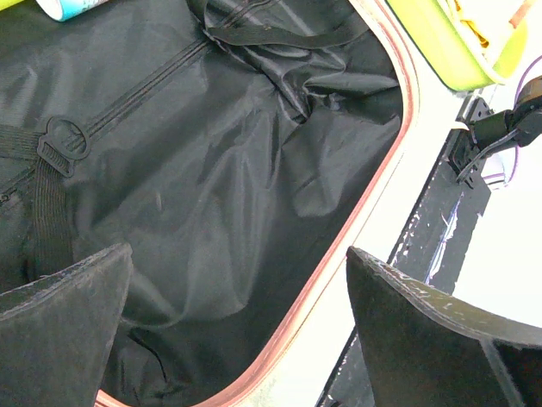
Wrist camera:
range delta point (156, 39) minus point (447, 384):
26.9 centimetres.
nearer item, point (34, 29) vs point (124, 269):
Point (124, 269).
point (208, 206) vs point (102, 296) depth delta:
21.2 centimetres.
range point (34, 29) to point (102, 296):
27.1 centimetres.
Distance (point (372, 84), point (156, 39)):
23.1 centimetres.
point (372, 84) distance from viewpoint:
41.5 centimetres.
